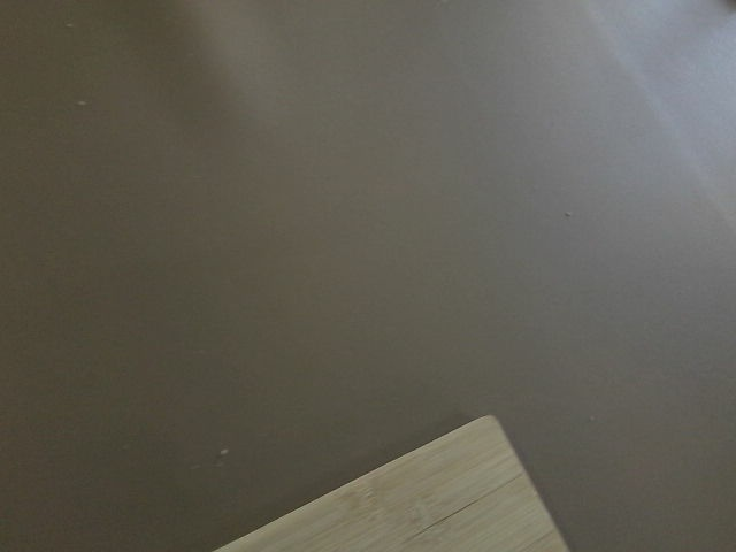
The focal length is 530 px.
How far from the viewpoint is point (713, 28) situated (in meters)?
0.519

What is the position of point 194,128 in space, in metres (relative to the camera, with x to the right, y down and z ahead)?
(-0.106, -0.092, 0.325)

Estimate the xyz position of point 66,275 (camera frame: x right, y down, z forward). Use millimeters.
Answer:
(-155, -2, 274)

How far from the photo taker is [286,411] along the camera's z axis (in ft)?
0.913

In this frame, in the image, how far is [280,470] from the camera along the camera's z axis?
267mm

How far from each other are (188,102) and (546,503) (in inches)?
12.45

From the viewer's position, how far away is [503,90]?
1.338 ft

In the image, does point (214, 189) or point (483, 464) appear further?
point (214, 189)

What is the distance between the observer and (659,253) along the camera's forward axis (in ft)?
1.274

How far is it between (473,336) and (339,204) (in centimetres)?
11.5

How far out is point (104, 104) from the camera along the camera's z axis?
0.315m

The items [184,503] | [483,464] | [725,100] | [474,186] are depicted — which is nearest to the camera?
[184,503]

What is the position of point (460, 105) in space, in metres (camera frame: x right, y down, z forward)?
(0.067, -0.127, 0.390)

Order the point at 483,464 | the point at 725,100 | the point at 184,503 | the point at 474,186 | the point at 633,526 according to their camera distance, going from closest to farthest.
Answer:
the point at 184,503 < the point at 483,464 < the point at 633,526 < the point at 474,186 < the point at 725,100

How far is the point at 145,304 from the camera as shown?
279mm

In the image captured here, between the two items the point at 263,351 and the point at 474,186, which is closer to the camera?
the point at 263,351

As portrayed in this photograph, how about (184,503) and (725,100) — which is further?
(725,100)

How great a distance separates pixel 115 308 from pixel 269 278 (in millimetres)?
81

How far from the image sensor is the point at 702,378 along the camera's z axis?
0.357 m

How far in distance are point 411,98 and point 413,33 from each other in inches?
2.46

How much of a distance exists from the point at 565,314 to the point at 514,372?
0.057m

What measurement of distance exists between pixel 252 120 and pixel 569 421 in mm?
269

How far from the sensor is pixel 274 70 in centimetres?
35.7
